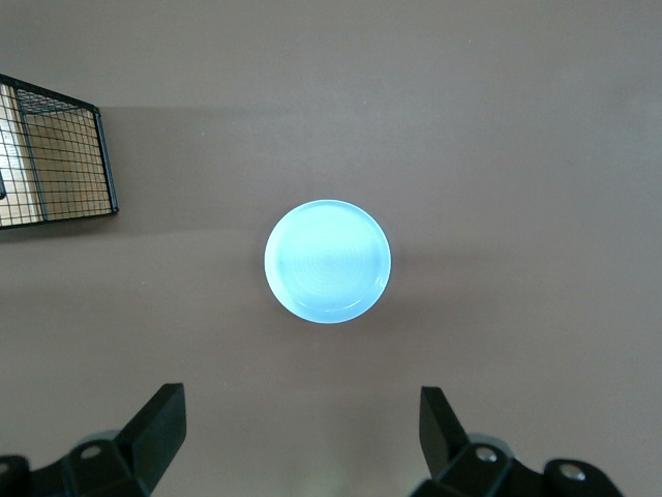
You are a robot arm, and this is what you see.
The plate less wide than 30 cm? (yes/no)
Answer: yes
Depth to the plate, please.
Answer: 59.9 cm
